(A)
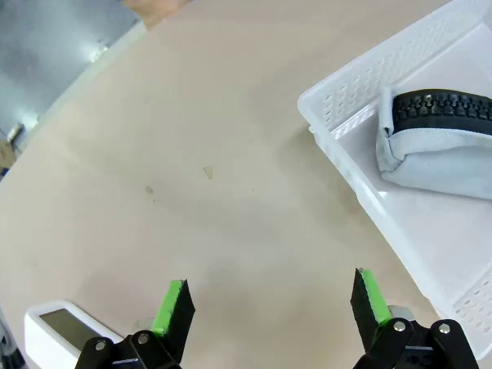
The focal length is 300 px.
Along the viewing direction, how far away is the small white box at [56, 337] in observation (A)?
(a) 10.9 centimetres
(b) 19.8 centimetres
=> b
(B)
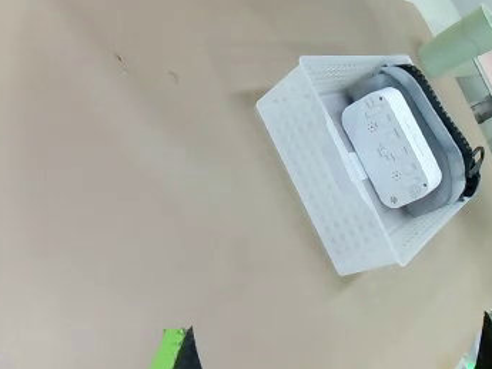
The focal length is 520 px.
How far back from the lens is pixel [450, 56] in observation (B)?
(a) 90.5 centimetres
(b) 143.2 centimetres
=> a
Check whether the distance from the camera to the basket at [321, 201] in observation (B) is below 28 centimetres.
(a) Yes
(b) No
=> b
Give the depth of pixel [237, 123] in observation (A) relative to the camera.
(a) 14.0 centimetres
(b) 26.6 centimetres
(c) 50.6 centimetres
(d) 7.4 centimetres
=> b
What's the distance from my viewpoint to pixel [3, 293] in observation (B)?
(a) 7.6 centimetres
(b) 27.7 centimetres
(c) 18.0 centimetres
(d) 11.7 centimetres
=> b
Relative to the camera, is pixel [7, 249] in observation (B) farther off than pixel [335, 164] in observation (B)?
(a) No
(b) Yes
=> a
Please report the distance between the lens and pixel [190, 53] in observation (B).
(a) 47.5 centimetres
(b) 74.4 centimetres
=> a
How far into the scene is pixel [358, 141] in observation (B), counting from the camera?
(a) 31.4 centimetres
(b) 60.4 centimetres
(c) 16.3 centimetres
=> b
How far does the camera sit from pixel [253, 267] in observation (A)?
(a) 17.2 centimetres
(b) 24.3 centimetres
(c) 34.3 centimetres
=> b
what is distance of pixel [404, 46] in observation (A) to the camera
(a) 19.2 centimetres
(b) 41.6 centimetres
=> a
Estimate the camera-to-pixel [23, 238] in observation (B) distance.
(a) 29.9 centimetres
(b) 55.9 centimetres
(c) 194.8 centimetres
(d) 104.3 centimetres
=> a
